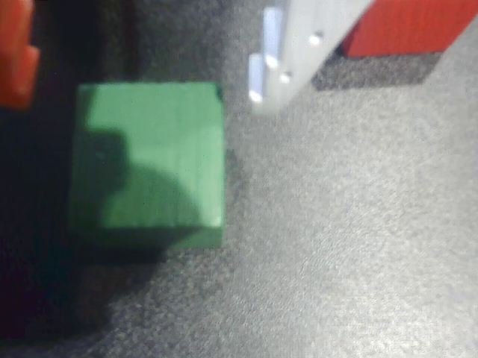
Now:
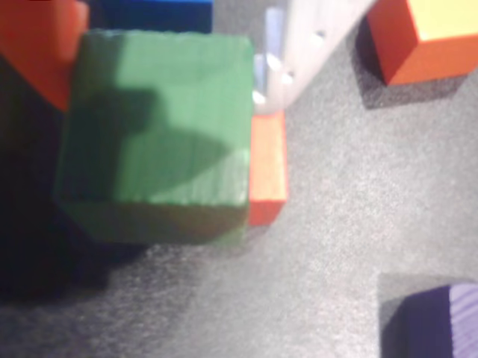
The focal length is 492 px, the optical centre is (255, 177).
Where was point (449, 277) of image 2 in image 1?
out of view
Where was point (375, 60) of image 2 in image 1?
out of view
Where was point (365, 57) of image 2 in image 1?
out of view
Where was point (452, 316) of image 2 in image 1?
out of view
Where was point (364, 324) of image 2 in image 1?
out of view
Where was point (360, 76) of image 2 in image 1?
out of view
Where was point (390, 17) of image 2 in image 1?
out of view
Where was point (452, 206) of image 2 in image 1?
out of view
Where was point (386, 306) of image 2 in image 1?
out of view
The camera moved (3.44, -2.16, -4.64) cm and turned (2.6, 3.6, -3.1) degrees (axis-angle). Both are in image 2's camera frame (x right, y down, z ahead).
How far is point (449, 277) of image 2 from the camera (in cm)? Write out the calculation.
Same point in image 1: out of view, so can't triangulate
Estimated depth ≈ 15.8 cm
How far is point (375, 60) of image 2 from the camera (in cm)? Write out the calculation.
Same point in image 1: out of view, so can't triangulate
Estimated depth ≈ 18.5 cm
